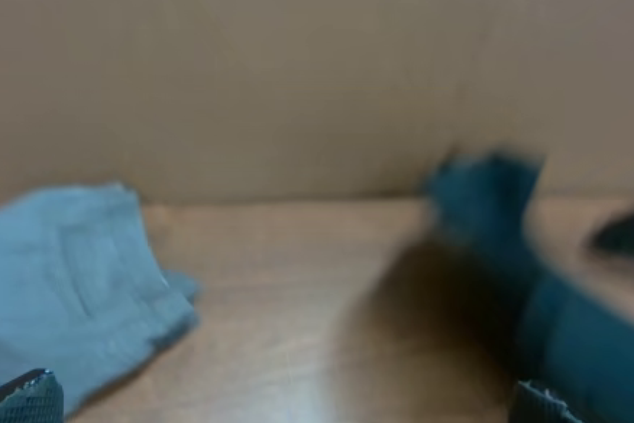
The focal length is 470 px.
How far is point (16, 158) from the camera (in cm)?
67.1
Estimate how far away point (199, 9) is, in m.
0.536
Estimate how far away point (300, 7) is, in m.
0.549
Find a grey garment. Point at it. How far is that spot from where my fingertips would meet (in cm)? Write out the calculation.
Where the fingertips would meet: at (283, 396), depth: about 9.5 cm
Grey garment: at (62, 300), depth: about 52.6 cm
Forward = object depth - fingertip depth = 52.6 - 9.5 = 43.1 cm
Right of the fingertips: about -25.2 cm
Down from the fingertips: about 4.6 cm
Distance = sqrt(forward^2 + right^2 + down^2) = sqrt(43.1^2 + (-25.2)^2 + 4.6^2) = 50.1 cm
